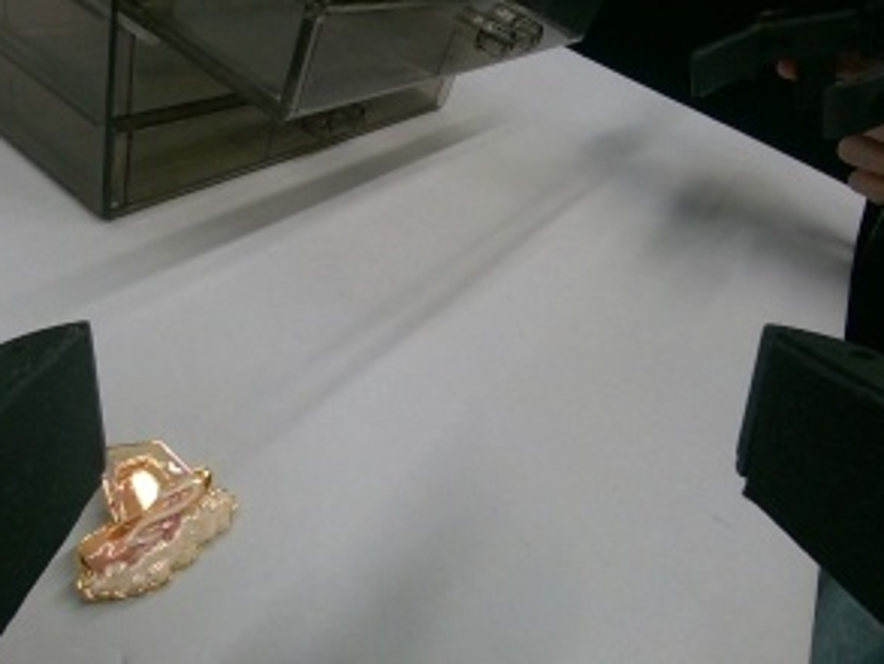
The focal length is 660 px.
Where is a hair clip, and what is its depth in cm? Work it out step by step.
Position in the image: (152, 526)
Edge pixels: (136, 596), (179, 458)
Apparent span = √((179 - 136)² + (596 - 458)²) = 145 px
Actual span ≈ 3.1 cm
Distance from the camera = focal length · actual span / apparent span = 660 · 3.1 / 145 = 14.1 cm
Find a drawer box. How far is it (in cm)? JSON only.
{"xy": [221, 43], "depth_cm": 17.2}
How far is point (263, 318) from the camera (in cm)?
21.9
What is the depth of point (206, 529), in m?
0.153
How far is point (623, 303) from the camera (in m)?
0.293
